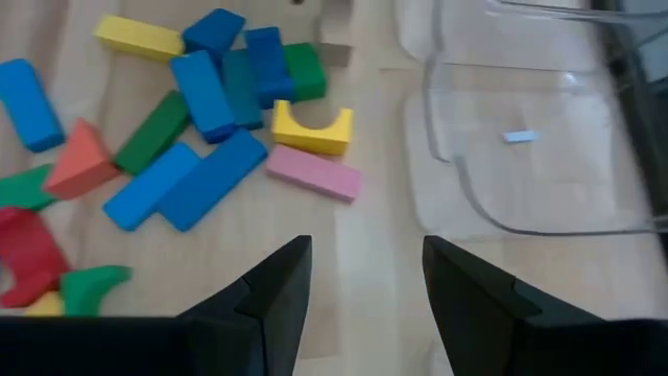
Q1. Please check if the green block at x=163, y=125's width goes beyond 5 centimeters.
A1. no

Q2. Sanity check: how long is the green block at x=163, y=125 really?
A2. 7.0 centimeters

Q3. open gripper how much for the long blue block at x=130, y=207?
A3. 2.4 centimeters

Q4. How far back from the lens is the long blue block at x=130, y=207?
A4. 24.9 centimeters

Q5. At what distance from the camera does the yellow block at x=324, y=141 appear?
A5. 26.8 centimeters

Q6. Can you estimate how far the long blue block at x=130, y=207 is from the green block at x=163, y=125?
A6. 6.8 centimeters

